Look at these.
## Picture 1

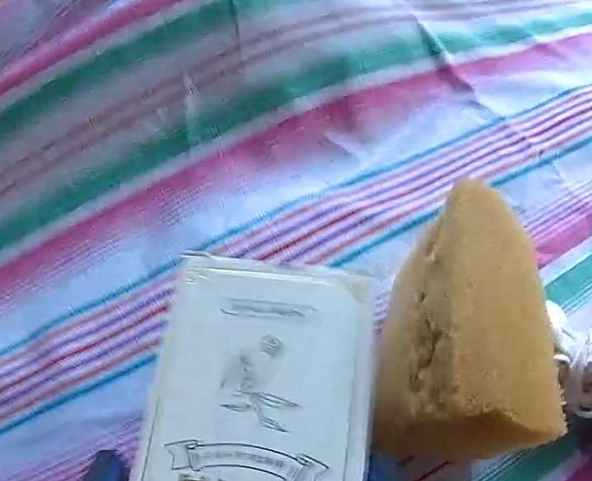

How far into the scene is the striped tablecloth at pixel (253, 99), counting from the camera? around 21.3 centimeters
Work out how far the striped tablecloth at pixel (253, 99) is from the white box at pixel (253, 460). around 15.5 centimeters
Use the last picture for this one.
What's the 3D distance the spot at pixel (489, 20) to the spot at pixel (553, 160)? around 10.5 centimeters
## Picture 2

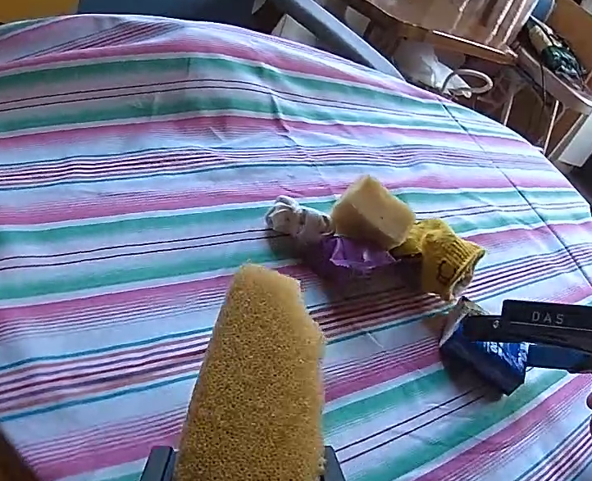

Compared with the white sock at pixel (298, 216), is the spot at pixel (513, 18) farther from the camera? yep
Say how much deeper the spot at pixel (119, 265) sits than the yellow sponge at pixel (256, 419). around 21.8 centimeters
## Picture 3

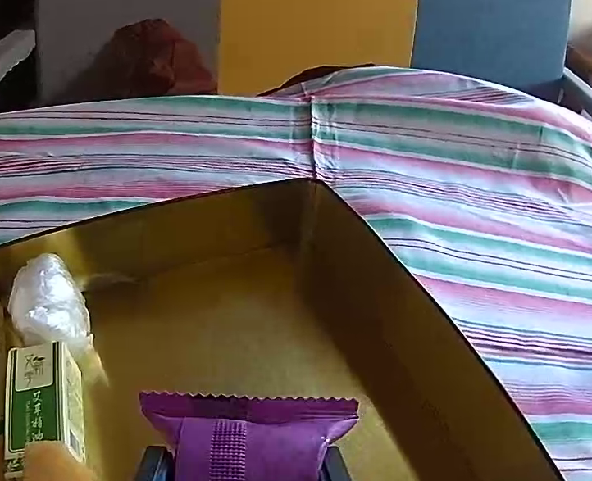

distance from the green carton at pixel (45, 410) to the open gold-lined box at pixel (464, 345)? around 19.8 centimeters
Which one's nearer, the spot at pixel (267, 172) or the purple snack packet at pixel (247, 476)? the purple snack packet at pixel (247, 476)
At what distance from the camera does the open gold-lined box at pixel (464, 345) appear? around 23.0 centimeters
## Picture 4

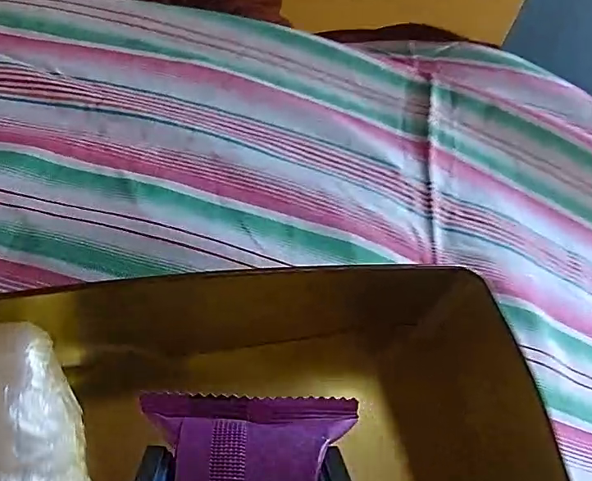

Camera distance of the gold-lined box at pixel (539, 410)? around 17.0 centimeters
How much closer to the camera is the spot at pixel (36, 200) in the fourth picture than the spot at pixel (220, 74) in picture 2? 25.7 centimeters
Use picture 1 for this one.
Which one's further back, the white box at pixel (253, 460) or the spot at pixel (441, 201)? the spot at pixel (441, 201)
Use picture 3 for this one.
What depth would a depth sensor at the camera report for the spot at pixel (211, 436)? around 10.6 centimeters
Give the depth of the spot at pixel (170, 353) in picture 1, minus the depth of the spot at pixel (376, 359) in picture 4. -10.7 centimeters
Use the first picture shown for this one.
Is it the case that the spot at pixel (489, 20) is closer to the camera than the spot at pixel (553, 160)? nope
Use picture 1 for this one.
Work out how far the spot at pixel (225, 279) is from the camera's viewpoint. around 13.0 centimeters
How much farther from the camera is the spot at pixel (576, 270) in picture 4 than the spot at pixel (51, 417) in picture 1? 17.6 centimeters
